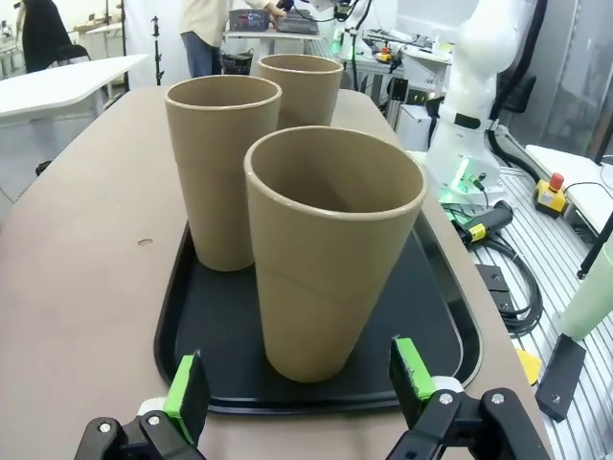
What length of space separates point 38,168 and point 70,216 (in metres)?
1.15

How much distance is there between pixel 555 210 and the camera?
0.71 meters

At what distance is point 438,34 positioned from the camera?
1.78m

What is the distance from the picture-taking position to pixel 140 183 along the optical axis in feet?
1.38

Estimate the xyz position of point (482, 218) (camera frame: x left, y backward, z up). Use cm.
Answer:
(-34.5, -60.1, 3.5)

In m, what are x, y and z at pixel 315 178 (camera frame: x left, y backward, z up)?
(-0.009, -0.207, 0.035)

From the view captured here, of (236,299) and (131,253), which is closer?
(236,299)

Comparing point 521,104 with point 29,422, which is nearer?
point 29,422

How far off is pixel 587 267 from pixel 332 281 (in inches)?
21.45

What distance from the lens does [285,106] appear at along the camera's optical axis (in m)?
0.31

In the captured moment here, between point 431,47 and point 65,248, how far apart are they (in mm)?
2331

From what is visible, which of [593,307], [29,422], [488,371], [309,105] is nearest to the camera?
[29,422]

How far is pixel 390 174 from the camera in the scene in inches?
7.28

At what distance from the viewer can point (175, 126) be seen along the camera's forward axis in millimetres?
218

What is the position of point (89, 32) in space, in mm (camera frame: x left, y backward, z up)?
(2059, -2512, 1984)

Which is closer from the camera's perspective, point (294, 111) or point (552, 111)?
point (294, 111)

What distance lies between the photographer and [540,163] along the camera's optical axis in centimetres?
81.7

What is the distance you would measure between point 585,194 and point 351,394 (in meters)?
0.89

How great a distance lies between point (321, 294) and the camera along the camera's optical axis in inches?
6.17

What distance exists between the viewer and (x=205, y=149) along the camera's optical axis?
8.72 inches

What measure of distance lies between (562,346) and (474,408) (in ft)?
1.60

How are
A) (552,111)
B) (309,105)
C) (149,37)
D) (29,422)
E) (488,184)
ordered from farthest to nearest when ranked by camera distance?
1. (552,111)
2. (149,37)
3. (488,184)
4. (309,105)
5. (29,422)

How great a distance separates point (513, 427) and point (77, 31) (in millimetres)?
4412
